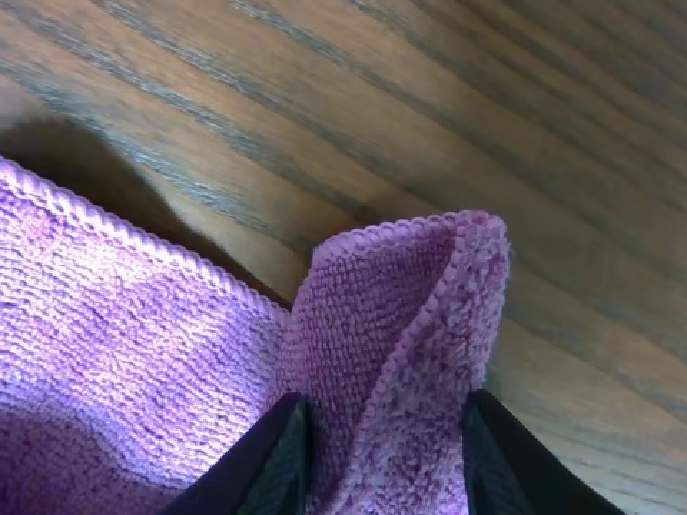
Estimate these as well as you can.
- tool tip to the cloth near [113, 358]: 5.9cm.
